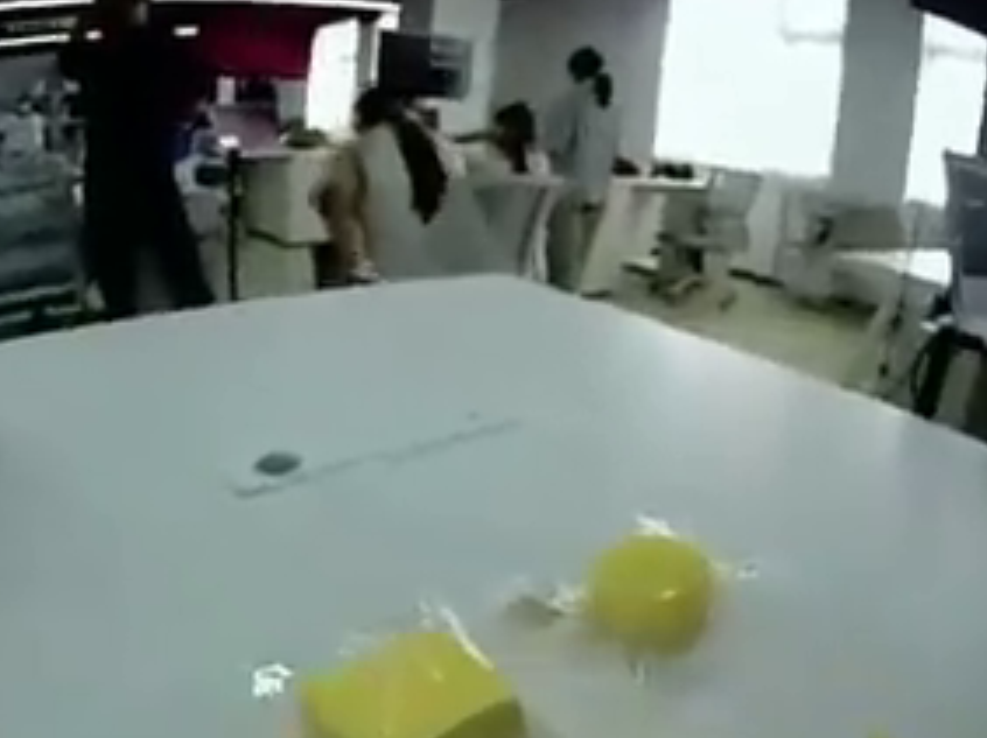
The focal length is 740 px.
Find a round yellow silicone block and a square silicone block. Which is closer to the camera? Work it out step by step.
Round yellow silicone block: at (656, 578), depth ≈ 45.0 cm
Square silicone block: at (414, 718), depth ≈ 31.6 cm
Comparison: 31.6 < 45.0
Answer: square silicone block
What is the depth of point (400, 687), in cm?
33.3
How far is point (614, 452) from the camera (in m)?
0.704
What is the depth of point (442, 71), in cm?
363.7
